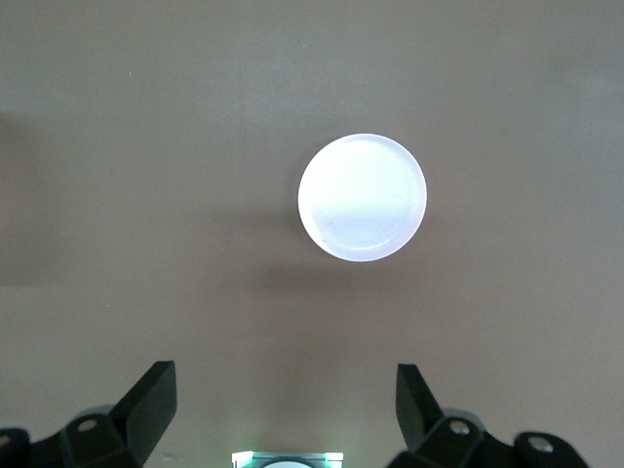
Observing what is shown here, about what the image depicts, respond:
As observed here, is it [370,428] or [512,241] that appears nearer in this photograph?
[512,241]

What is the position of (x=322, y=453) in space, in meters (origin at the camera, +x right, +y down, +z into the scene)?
(0.014, 0.389, 0.667)

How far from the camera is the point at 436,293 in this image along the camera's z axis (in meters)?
0.597

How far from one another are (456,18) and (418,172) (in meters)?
0.210

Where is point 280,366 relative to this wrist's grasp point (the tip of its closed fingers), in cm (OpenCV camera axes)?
(-4.5, 15.6, 45.9)

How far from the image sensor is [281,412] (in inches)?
25.38

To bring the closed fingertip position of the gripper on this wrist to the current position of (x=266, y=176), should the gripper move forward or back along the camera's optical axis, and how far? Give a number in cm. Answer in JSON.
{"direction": "forward", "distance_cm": 38.6}

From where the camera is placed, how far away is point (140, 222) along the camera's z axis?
562 millimetres

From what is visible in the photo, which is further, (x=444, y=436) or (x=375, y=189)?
(x=375, y=189)

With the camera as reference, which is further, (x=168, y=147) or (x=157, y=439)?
(x=168, y=147)

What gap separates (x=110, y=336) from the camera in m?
0.605

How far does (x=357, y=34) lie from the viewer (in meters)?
0.507

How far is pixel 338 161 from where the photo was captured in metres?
0.541

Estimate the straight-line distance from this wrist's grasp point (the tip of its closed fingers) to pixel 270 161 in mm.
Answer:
419

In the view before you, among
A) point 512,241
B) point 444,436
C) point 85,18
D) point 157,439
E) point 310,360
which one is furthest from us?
point 310,360

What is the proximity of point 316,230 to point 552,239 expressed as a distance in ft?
1.199

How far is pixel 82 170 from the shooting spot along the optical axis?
0.543 metres

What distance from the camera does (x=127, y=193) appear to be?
552 mm

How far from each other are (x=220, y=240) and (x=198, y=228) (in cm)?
3.7

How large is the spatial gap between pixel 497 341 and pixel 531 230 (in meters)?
0.190

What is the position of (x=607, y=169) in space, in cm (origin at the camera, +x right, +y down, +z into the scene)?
(43.5, -9.9, 55.4)

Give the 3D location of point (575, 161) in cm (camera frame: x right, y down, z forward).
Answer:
(38.5, -10.9, 55.1)

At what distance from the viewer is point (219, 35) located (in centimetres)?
50.4

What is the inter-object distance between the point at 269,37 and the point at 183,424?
0.633 meters

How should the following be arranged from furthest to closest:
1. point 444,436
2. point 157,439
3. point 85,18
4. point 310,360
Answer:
point 310,360
point 85,18
point 157,439
point 444,436

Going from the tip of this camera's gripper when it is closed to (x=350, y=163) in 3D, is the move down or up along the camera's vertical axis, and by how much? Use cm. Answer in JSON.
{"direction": "up", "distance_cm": 16.4}

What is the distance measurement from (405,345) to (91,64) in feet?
2.044
